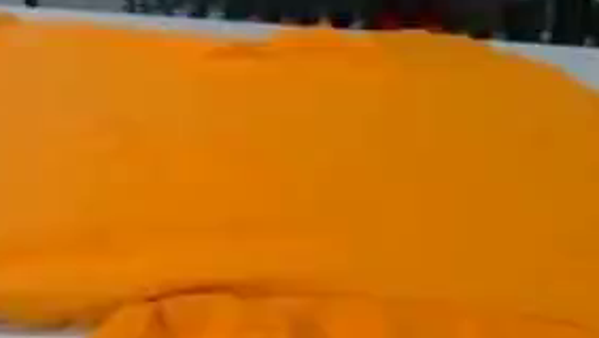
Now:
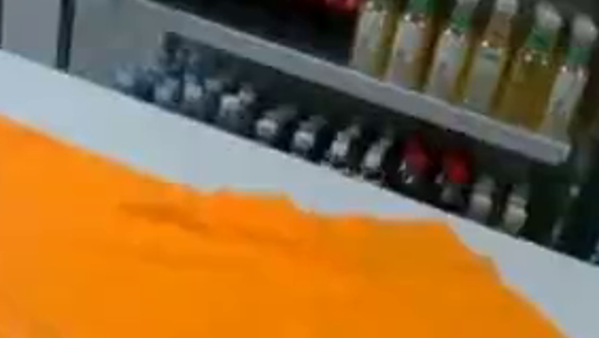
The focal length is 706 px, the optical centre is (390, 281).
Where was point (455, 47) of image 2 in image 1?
out of view
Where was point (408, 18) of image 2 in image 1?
out of view
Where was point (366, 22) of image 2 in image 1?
out of view
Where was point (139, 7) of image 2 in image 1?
out of view
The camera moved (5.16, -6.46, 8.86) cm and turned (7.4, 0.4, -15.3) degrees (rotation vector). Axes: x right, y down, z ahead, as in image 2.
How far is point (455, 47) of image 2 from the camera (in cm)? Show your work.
Same point in image 1: out of view, so can't triangulate
Estimated depth ≈ 123.7 cm
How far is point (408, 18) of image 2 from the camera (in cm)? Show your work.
Same point in image 1: out of view, so can't triangulate
Estimated depth ≈ 123.7 cm
